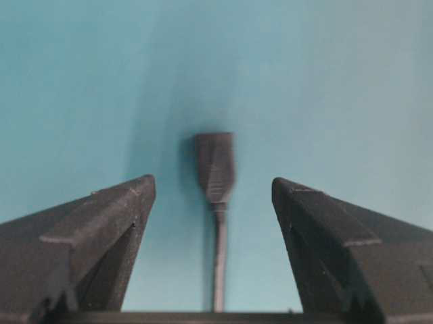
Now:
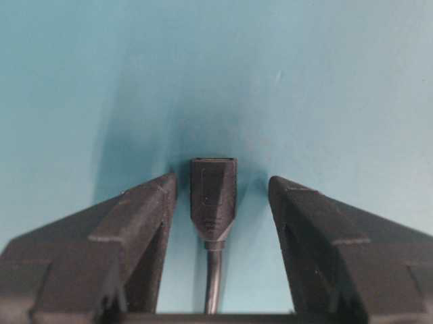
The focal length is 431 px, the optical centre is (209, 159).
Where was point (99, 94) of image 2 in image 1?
[126, 81]
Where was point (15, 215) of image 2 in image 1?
[56, 183]
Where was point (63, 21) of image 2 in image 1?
[97, 24]
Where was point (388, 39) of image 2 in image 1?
[357, 32]
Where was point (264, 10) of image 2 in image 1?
[256, 12]
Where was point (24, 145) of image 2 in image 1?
[64, 124]
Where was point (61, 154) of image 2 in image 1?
[95, 131]
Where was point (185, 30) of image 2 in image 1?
[194, 28]
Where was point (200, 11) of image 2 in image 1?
[205, 13]
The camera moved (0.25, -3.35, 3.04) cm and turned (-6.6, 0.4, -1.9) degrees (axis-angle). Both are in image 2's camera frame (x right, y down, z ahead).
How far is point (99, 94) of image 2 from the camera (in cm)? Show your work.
Match in image 1: (126, 81)
Lens distortion: small
With the camera's turn undone = (126, 81) rotated by (6.6, -0.4, 1.9) degrees = (124, 25)
Shift in y = 25 - 94 = -69 px
Pixels from centre = 25 - 159 = -134 px
Depth = (focal length × move down - pixels from centre × move ahead) / shift = (431 × (-3.35) - (-134) × 3.04) / (-69) = (-1443.85 - (-407.36)) / (-69) = -1036.49 / (-69) = 15.0 cm
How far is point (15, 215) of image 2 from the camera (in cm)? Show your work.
Match in image 1: (56, 183)
Lens distortion: small
With the camera's turn undone = (56, 183) rotated by (6.6, -0.4, 1.9) degrees = (53, 128)
Shift in y = 128 - 215 = -87 px
Pixels from centre = 128 - 159 = -31 px
Depth = (focal length × move down - pixels from centre × move ahead) / shift = (431 × (-3.35) - (-31) × 3.04) / (-87) = (-1443.85 - (-94.24)) / (-87) = -1349.61 / (-87) = 15.5 cm
